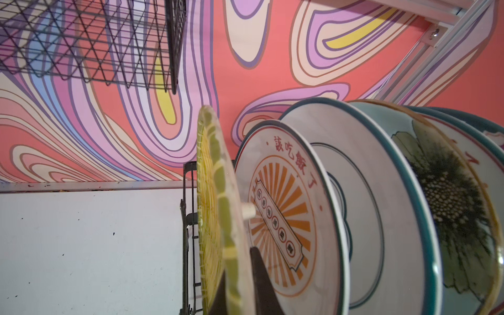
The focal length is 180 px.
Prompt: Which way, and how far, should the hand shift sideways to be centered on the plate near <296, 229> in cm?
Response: 3.4 cm to the right or so.

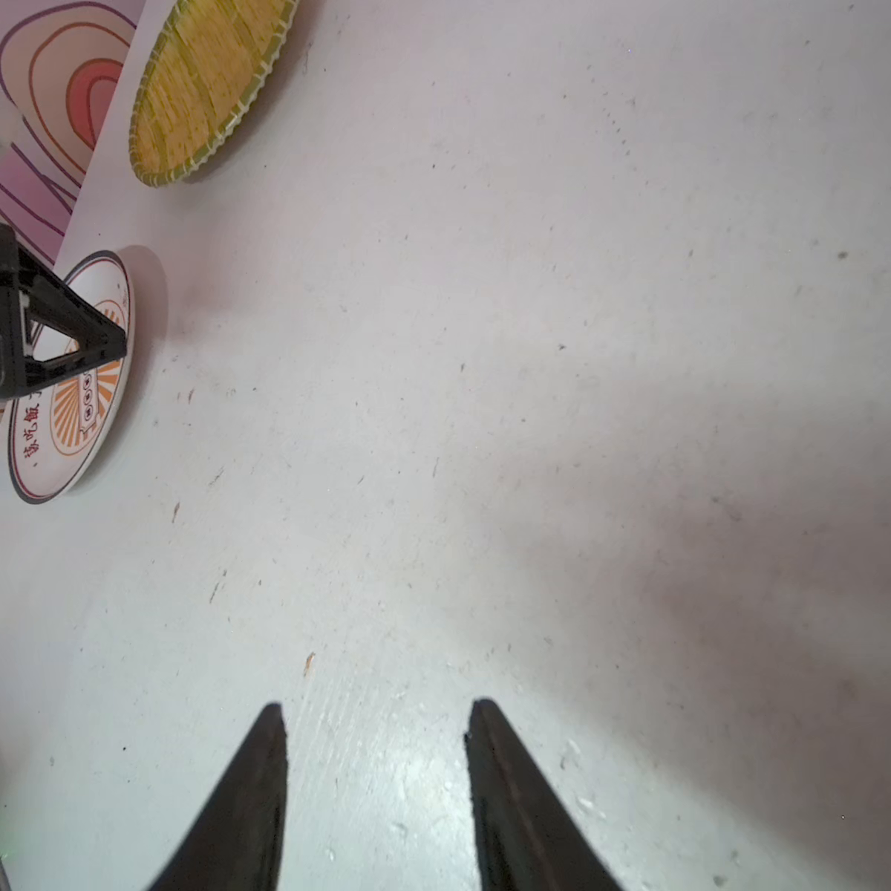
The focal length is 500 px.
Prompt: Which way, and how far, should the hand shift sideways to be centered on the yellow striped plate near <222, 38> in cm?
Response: 11.4 cm to the left or so.

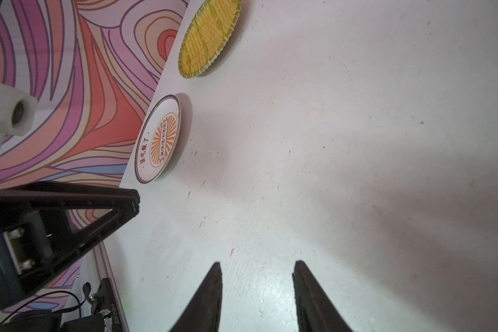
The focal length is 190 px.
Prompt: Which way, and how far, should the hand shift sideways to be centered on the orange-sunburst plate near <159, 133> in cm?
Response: 22.1 cm to the left or so.

